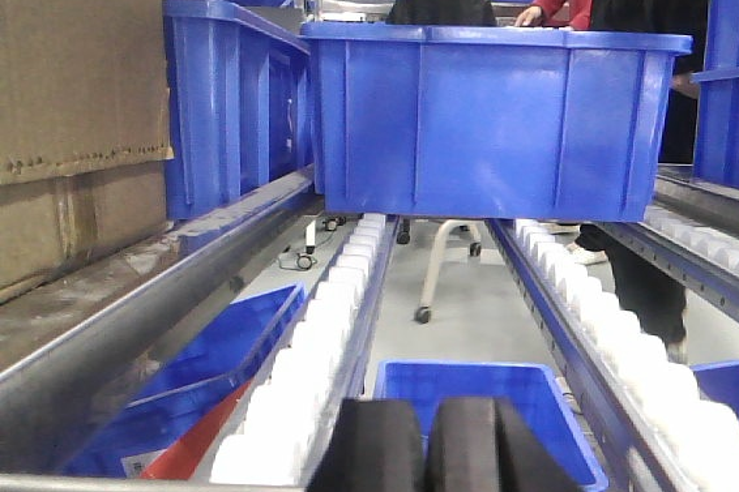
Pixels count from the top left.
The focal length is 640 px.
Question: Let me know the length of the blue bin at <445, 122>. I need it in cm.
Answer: 32.4 centimetres

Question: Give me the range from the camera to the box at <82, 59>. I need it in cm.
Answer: 36.5 centimetres

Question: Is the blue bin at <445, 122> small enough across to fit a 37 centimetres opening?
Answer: Yes

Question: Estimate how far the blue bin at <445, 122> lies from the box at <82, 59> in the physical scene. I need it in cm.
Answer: 31.6 centimetres

